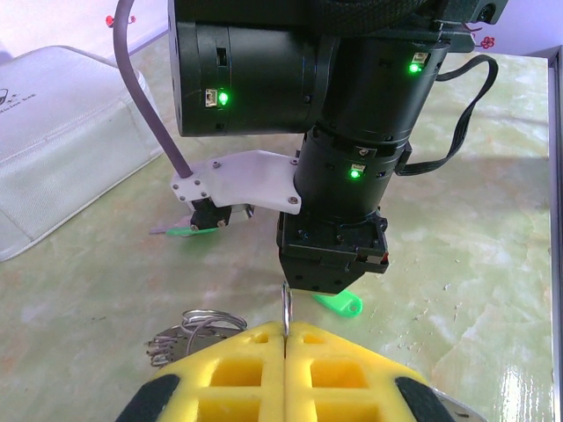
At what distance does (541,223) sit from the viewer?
319 mm

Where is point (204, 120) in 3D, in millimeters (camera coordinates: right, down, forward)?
(-31, -36, 137)

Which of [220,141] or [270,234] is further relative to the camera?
[220,141]

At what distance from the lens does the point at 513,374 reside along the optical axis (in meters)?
0.236

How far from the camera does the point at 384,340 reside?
26.0 cm

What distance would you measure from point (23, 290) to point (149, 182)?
0.163 m

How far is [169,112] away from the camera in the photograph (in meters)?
0.514

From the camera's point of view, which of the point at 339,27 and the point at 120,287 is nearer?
the point at 339,27

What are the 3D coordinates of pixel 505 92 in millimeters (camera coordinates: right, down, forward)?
(308, -162, 471)

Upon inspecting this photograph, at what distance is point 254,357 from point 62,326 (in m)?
0.293

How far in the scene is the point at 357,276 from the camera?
228 mm

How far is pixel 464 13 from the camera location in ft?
0.406

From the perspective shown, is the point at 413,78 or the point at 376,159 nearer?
the point at 413,78

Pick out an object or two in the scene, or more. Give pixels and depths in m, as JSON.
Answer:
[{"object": "table", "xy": [493, 264], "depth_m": 0.295}]

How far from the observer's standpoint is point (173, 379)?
0.063 metres

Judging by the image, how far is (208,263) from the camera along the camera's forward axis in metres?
0.323

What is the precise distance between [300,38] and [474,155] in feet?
1.097

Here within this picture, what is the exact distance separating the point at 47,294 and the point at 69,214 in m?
0.094
